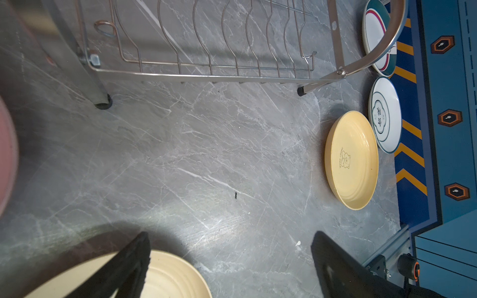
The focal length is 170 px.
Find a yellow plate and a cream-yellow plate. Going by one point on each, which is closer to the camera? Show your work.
Yellow plate: pixel (351, 158), depth ≈ 40.3 cm
Cream-yellow plate: pixel (174, 279), depth ≈ 20.0 cm
Comparison: 20.0 < 40.3
Answer: cream-yellow plate
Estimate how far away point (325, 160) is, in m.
0.341
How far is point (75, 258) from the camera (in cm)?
15.8
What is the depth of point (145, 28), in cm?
19.5
